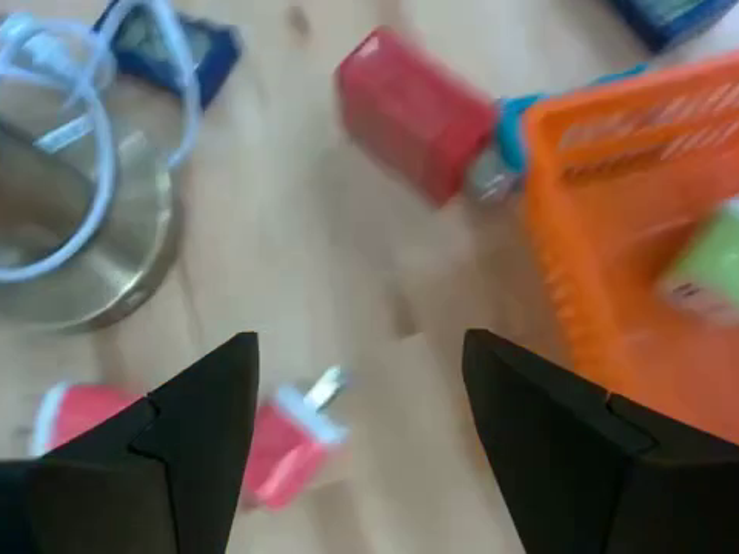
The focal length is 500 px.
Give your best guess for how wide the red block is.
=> 2.3 inches
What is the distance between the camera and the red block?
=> 6.9 inches
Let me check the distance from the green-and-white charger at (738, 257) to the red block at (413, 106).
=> 4.8 inches
